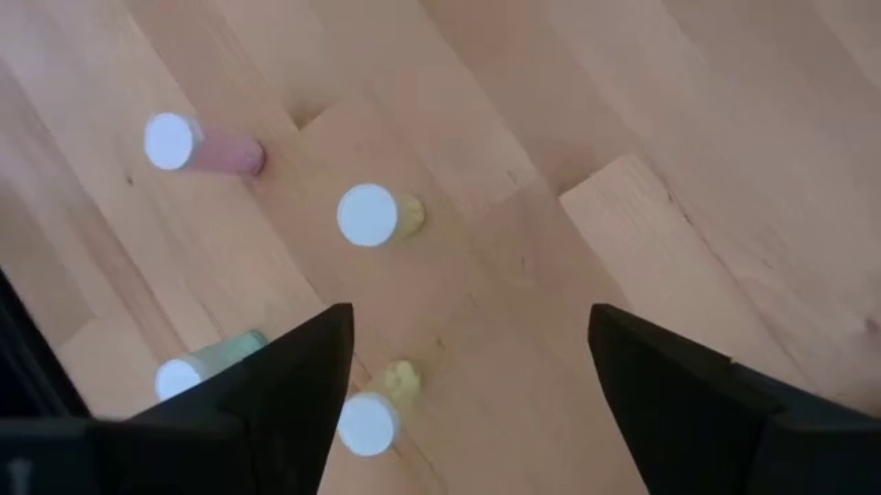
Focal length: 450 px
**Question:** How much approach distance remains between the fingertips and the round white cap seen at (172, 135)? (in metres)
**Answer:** Something like 0.110 metres.

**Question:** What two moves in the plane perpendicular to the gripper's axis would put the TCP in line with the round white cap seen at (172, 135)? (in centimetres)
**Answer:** Aligning the claw with the round white cap seen at (172, 135) in the end effector's frame takes 13.1 centimetres to the left and 3.2 centimetres up.

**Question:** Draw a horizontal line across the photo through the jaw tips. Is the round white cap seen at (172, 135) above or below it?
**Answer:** In the photo, the round white cap seen at (172, 135) is above the jaw tips.

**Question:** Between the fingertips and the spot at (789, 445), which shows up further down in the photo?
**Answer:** The spot at (789, 445) is further down in the photo.

